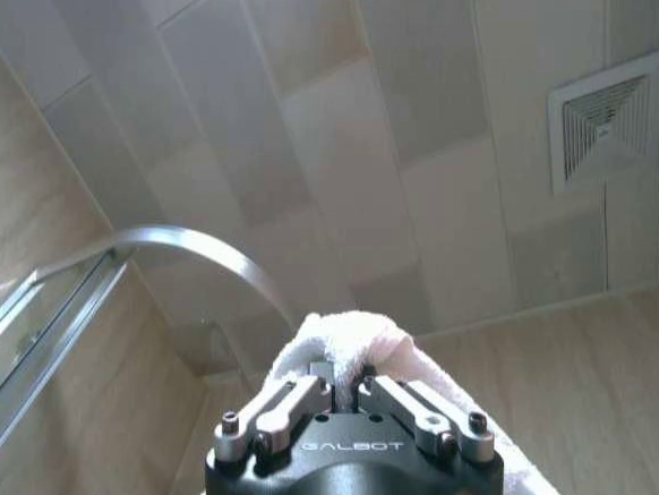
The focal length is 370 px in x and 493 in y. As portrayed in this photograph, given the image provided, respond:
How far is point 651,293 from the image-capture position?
131.5cm

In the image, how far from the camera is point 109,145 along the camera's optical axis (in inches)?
55.68

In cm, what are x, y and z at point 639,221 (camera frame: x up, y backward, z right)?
(6.5, -124.0, 103.3)

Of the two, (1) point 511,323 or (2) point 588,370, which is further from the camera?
(1) point 511,323

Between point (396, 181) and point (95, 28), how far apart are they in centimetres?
110.1

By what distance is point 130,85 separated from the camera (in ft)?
4.252

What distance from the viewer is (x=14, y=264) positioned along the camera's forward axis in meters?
1.223

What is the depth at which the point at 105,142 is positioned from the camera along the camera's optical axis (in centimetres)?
141.0

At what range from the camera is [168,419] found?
63.77 inches

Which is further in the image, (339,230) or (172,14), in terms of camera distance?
(339,230)

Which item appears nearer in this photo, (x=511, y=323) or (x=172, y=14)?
(x=172, y=14)

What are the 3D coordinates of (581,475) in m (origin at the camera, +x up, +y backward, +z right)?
(-0.502, -1.082, 0.740)

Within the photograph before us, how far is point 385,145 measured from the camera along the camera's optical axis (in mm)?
1251

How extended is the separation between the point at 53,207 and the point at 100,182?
0.595ft

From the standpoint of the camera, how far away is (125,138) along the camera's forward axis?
139.1 centimetres

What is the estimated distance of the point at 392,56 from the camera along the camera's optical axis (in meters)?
1.125

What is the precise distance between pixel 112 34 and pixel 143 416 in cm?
111.2

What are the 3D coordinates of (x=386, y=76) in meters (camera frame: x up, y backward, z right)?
(0.401, -1.154, 0.178)

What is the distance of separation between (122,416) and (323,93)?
121.5cm

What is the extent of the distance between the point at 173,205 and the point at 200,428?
2.649 ft

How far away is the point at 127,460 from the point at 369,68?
1.408 metres
